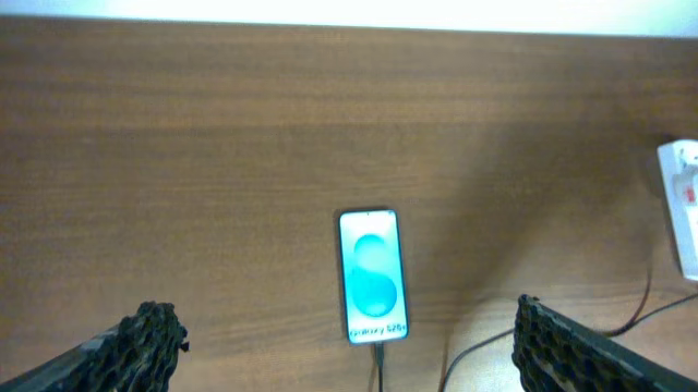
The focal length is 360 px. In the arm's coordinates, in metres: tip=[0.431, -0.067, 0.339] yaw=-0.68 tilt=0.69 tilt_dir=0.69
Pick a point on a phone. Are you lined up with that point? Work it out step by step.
Phone: pixel (369, 234)
Spot straight below the gripper: (301, 284)
Offset right in the picture ≈ 0.082 m
Offset up in the picture ≈ 0.061 m
Picture right, in the arm's axes = (cos(yaw), sin(yaw)) = (cos(-0.68), sin(-0.68)) = (0.778, -0.629)
Picture up, in the arm's axes = (-sin(yaw), cos(yaw)) = (0.629, 0.778)
Move = offset right × picture right + offset up × picture up = 0.082 × (0.778, -0.629) + 0.061 × (0.629, 0.778) = (0.102, -0.004) m
New position = tip + move = (0.431, -0.067) + (0.102, -0.004) = (0.533, -0.071) m
Length of the move = √(0.102² + (-0.004)²) = 0.102 m
Lined up (within 0.02 m)? 0.102 ≥ 0.02, so no
